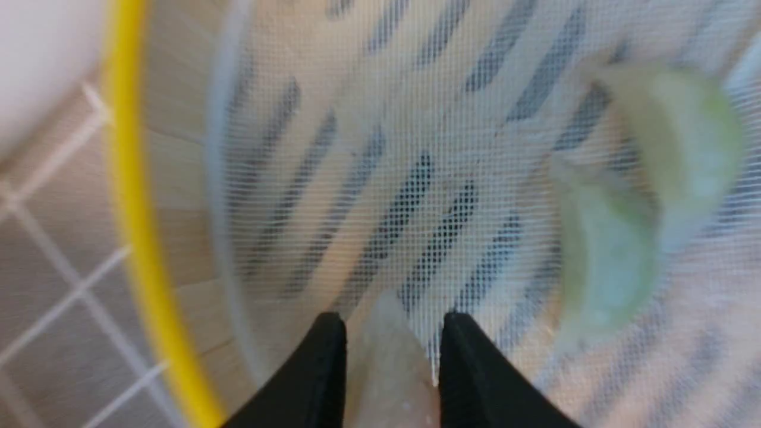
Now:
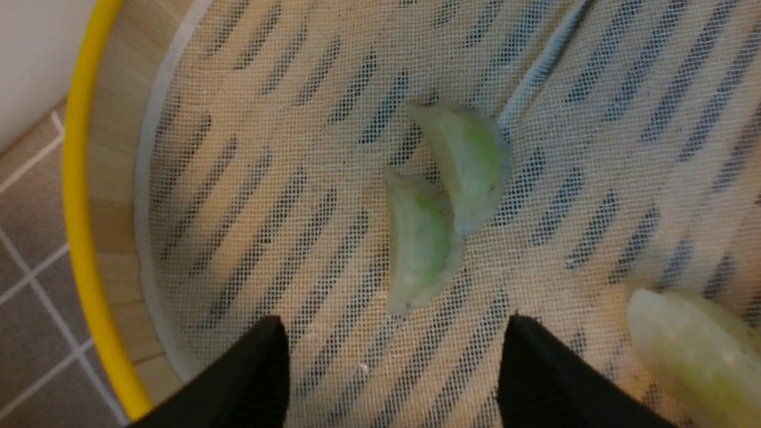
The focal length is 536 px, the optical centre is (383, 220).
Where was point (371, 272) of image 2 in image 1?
[528, 299]
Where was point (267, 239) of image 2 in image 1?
[383, 253]
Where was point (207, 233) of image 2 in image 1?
[303, 246]
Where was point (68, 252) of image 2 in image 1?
[125, 259]
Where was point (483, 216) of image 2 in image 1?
[695, 222]
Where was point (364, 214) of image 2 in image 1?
[518, 220]
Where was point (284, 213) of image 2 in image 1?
[405, 218]
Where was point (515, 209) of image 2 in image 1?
[746, 214]
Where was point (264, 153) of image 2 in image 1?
[374, 137]
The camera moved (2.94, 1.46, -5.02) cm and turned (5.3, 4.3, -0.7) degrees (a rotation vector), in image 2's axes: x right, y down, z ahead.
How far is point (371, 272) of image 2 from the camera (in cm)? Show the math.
Match in image 1: (528, 299)
Lens distortion: small
Corrected for the turn = (528, 299) rotated by (-5.3, -4.3, 0.7) degrees = (487, 350)
Parallax in x = 487 - 371 = 116 px
Pixels from centre = 487 - 383 = 104 px
Depth = (focal length * move right - pixels from centre * move ahead) / parallax = (536 * 2.94 - 104 * (-5.02)) / 116 = (1575.84 - (-522.08)) / 116 = 2097.92 / 116 = 18.1 cm
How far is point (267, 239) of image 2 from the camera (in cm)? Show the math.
Match in image 1: (383, 253)
Lens distortion: small
Corrected for the turn = (383, 253) rotated by (-5.3, -4.3, 0.7) degrees = (342, 303)
Parallax in x = 342 - 267 = 75 px
Pixels from centre = 342 - 383 = -41 px
Depth = (focal length * move right - pixels from centre * move ahead) / parallax = (536 * 2.94 - (-41) * (-5.02)) / 75 = (1575.84 - 205.82) / 75 = 1370.02 / 75 = 18.3 cm
